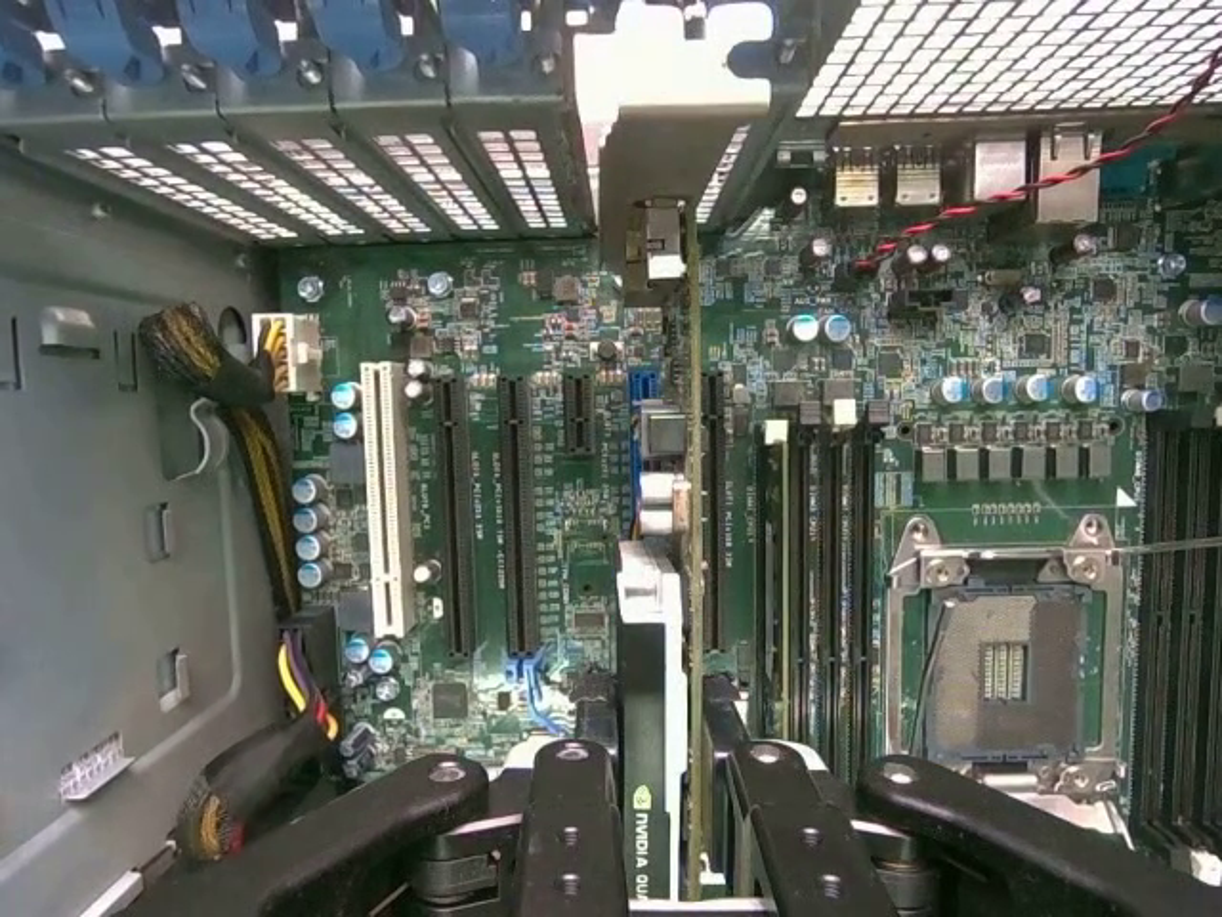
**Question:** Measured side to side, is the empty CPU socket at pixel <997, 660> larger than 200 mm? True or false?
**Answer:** false

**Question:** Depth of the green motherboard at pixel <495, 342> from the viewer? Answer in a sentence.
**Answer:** The photo places the green motherboard at pixel <495, 342> at a depth of 241 mm.

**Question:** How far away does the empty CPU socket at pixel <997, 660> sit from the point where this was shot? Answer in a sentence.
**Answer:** The empty CPU socket at pixel <997, 660> appears at a camera distance of 245 mm.

